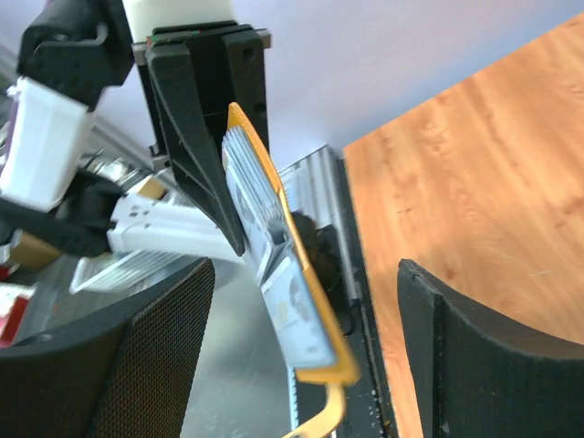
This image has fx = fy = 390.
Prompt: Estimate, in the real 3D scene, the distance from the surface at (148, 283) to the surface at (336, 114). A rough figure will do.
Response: roughly 581 millimetres

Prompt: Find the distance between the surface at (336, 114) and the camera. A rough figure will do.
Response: roughly 756 millimetres

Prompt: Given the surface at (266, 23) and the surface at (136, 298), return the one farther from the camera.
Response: the surface at (266, 23)

